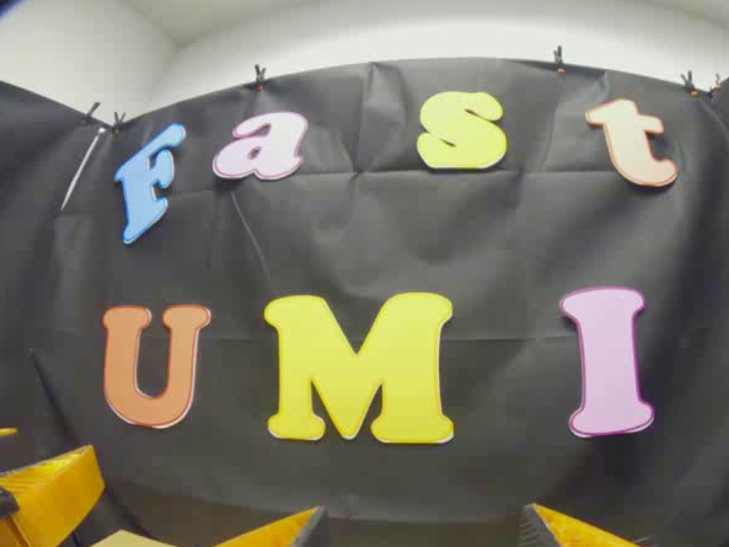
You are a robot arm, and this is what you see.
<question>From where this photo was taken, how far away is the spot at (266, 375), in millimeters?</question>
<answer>Estimated at 706 millimetres.</answer>
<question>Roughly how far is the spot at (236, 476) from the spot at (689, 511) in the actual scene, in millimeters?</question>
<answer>937 millimetres</answer>
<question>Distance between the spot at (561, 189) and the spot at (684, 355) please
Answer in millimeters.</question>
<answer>Roughly 447 millimetres.</answer>
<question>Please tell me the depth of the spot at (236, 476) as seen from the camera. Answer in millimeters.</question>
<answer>The camera is 641 millimetres from the spot at (236, 476).</answer>
